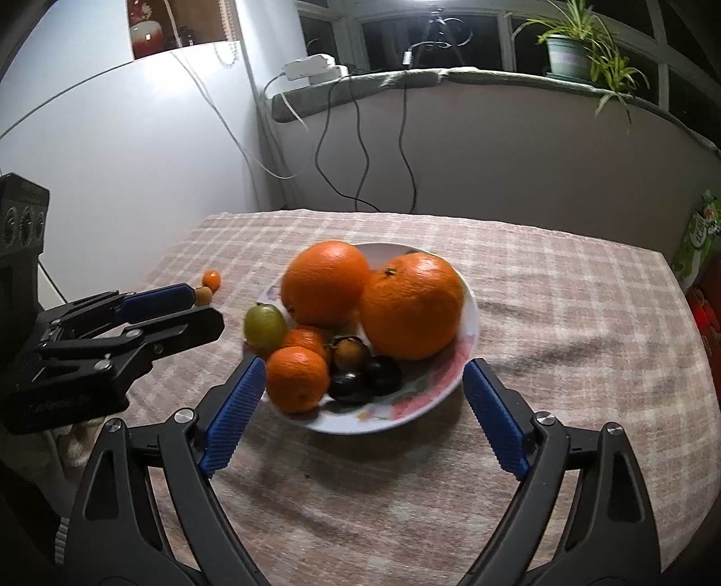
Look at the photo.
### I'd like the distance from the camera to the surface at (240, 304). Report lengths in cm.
28.7 centimetres

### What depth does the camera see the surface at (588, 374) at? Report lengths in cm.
15.3 centimetres

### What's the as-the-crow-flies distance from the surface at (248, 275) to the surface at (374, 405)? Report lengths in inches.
9.3 inches

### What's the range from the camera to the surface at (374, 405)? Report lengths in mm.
158 millimetres

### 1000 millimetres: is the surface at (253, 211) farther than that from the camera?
no

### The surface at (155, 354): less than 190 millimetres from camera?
yes

